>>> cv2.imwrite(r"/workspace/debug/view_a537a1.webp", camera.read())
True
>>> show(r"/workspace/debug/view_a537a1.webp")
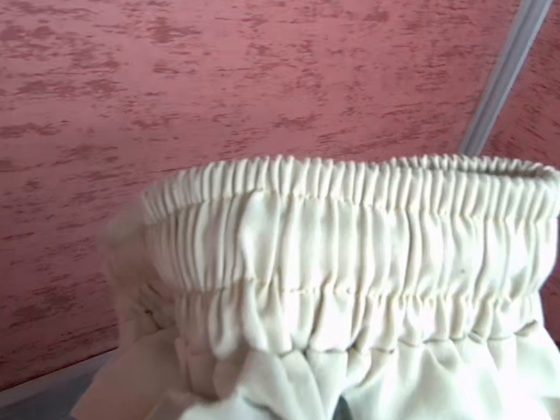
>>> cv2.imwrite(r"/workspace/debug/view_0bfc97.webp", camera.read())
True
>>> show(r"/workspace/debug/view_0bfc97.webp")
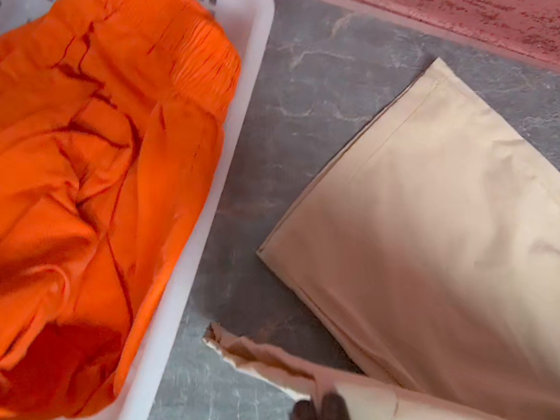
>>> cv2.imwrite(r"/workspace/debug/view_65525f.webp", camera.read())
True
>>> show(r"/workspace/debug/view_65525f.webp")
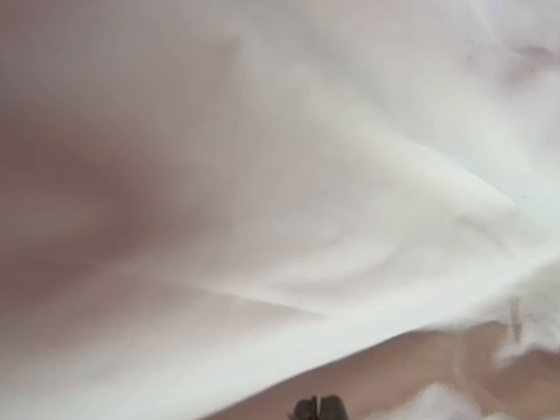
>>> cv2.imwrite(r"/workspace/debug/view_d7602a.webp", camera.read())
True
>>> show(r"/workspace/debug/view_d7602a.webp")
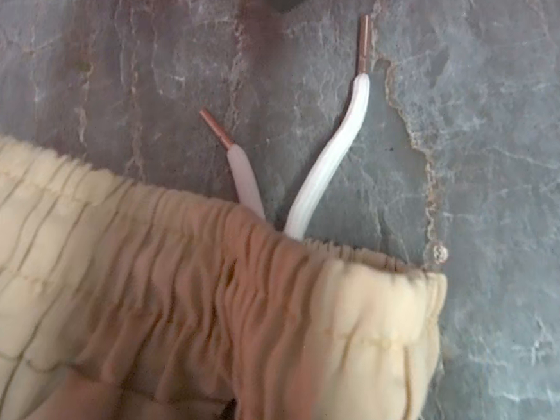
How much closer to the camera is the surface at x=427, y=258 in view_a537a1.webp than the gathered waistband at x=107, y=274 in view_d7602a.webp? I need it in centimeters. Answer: 2.5 centimetres
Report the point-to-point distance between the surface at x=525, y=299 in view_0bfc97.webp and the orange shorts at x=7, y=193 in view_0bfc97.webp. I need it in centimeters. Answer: About 46.4 centimetres
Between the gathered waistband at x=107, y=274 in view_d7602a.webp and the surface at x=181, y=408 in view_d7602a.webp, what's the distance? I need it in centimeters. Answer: About 3.8 centimetres
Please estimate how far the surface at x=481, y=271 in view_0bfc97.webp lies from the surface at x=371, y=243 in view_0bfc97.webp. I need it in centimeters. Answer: About 12.0 centimetres
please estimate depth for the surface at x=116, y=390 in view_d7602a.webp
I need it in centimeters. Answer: About 11.7 centimetres
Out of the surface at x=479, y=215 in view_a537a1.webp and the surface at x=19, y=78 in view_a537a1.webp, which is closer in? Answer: The surface at x=479, y=215 in view_a537a1.webp
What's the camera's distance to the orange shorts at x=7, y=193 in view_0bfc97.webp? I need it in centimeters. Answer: About 33.2 centimetres
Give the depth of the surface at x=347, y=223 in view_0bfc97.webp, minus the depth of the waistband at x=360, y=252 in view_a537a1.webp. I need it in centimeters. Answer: 32.1 centimetres
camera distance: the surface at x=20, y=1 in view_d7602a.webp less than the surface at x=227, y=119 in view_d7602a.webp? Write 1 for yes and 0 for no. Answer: 0
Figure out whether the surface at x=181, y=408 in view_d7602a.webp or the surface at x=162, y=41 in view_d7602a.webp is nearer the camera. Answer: The surface at x=181, y=408 in view_d7602a.webp
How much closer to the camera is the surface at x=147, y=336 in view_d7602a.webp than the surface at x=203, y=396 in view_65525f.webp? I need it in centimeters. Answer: 3.8 centimetres
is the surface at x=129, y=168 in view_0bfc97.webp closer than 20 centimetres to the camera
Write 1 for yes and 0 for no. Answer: 0
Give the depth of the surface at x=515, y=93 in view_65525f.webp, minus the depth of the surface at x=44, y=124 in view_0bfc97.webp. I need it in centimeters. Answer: -19.9 centimetres
